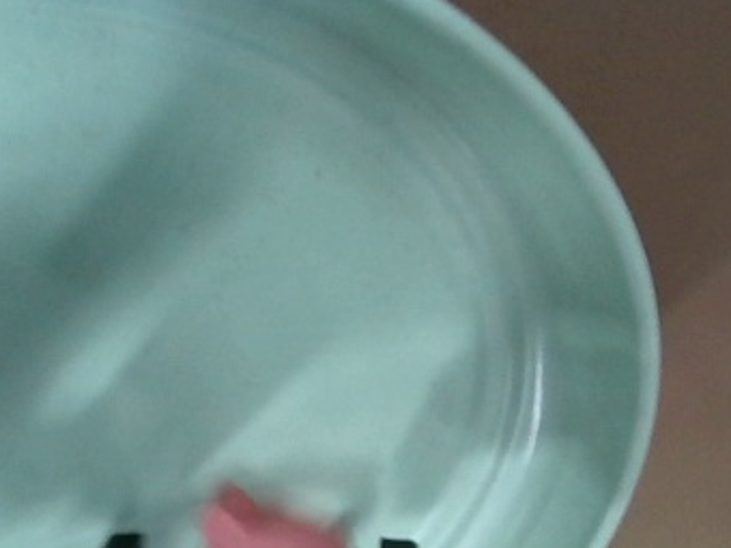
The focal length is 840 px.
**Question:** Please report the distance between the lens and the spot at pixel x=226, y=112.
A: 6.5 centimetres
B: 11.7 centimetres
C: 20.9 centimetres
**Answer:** B

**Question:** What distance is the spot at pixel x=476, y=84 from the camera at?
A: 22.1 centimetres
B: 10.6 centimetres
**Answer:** B

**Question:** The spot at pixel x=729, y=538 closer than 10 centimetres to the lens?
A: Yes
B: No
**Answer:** B

